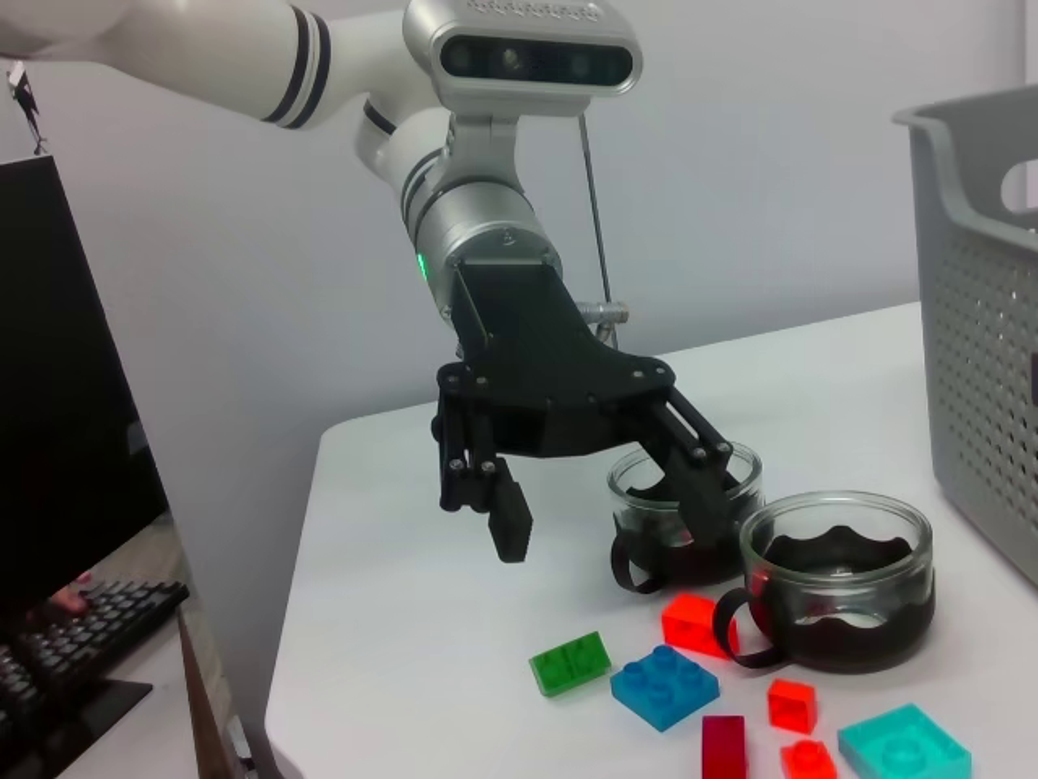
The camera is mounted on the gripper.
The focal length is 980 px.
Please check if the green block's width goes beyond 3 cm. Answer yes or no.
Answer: no
